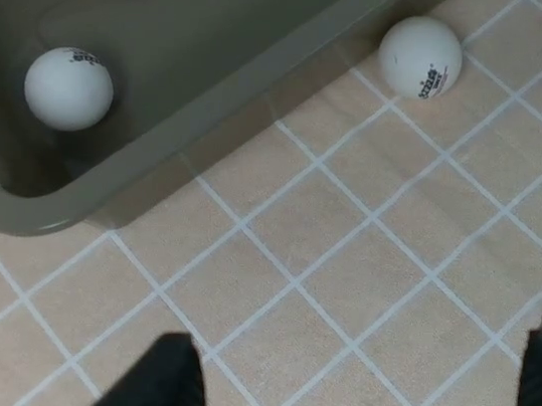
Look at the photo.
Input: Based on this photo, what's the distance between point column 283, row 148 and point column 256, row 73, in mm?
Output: approximately 92 mm
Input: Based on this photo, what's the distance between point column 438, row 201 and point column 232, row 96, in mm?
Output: approximately 123 mm
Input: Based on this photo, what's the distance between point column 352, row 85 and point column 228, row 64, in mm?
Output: approximately 64 mm
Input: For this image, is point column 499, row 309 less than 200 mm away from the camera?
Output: no
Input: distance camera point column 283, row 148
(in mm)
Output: approximately 443 mm
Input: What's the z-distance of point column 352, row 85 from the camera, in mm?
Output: approximately 452 mm
